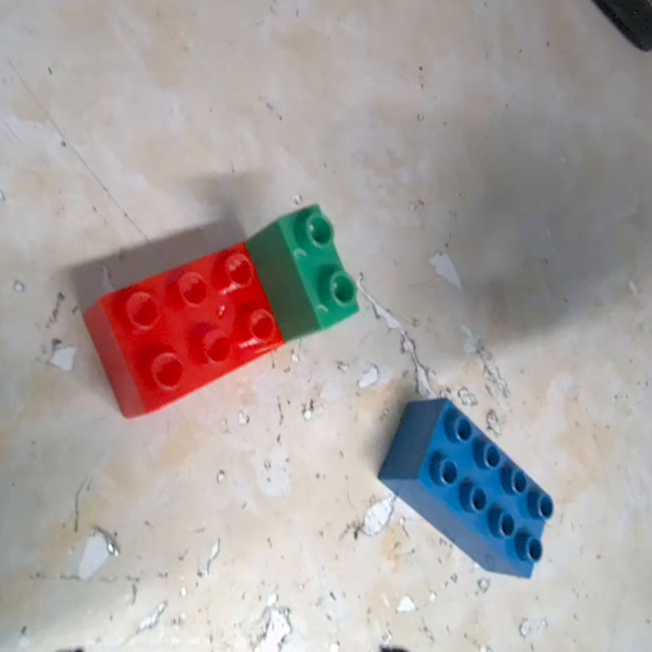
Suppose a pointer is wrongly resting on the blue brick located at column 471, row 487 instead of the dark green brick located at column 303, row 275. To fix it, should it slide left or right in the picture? left
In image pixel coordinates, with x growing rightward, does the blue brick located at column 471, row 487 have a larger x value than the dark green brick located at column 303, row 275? yes
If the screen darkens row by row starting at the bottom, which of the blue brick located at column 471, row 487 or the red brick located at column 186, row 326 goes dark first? the blue brick
